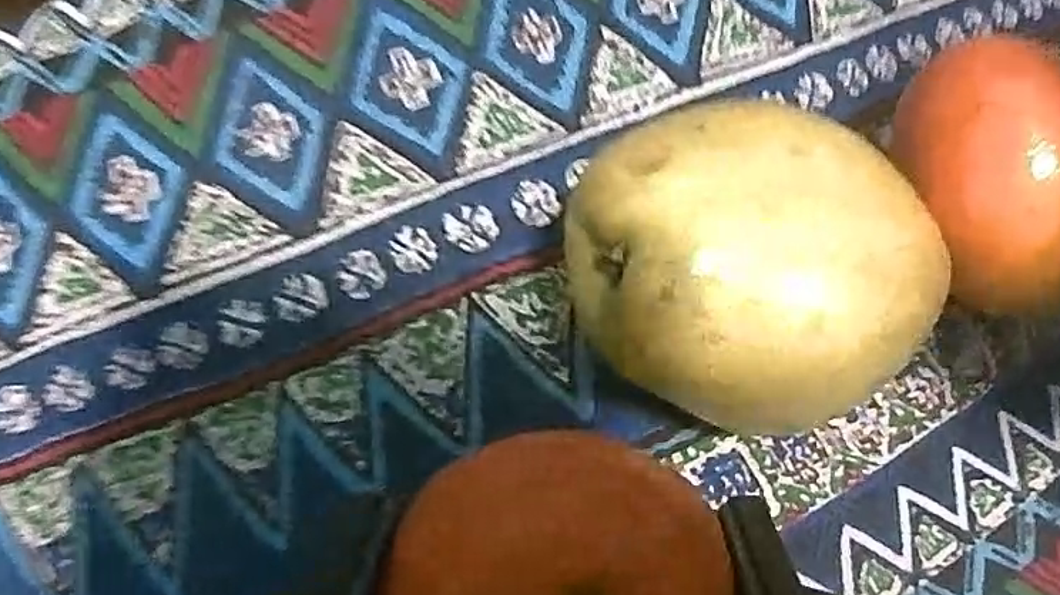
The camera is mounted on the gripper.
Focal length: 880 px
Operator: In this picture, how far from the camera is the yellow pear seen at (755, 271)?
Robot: 140 mm
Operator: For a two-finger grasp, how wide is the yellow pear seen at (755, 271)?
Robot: 69 mm
